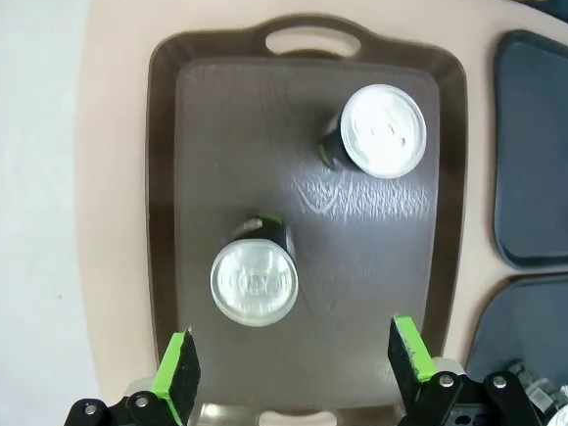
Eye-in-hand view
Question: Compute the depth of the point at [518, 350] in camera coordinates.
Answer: roughly 35.0 cm

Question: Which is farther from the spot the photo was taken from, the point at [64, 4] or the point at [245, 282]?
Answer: the point at [64, 4]

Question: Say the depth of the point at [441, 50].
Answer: roughly 28.2 cm

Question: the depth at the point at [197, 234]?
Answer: roughly 32.2 cm

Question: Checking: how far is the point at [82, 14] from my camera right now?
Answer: roughly 29.1 cm

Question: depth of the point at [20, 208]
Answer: roughly 31.4 cm

